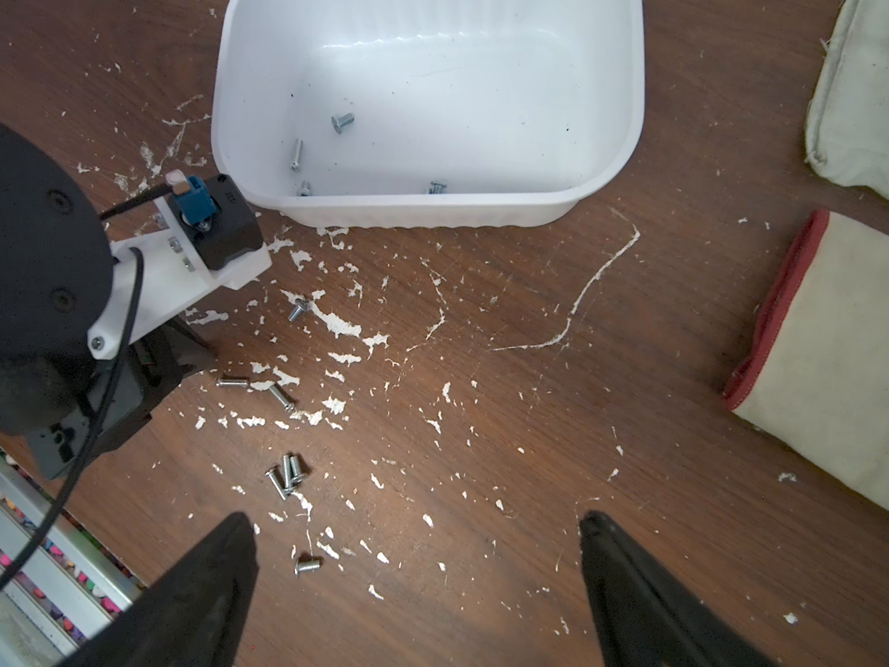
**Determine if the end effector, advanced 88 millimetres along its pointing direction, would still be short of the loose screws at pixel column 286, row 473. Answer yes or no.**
yes

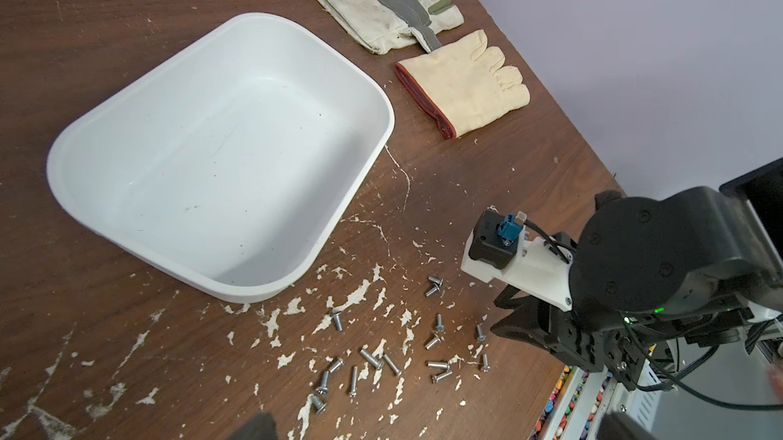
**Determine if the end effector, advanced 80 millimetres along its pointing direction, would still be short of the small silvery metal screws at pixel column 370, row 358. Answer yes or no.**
yes

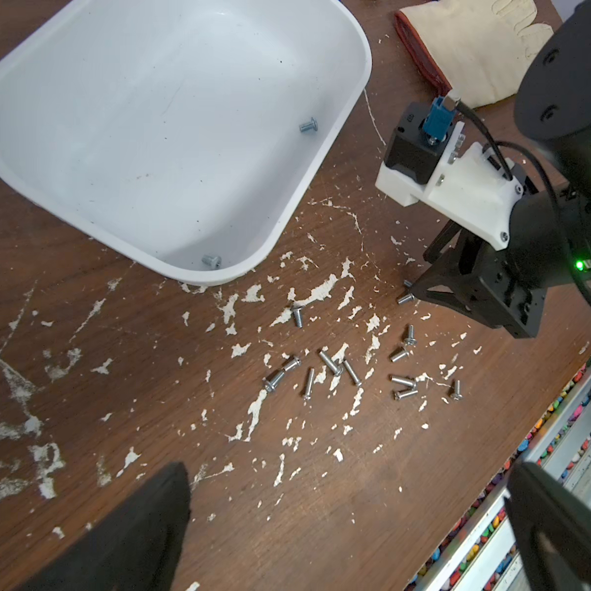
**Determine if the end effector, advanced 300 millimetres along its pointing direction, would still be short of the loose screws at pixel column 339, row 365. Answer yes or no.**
no

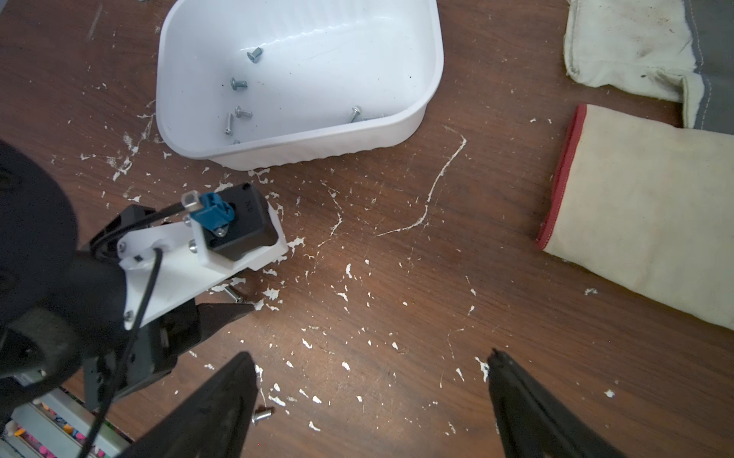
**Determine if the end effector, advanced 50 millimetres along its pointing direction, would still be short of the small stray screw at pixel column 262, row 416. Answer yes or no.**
yes

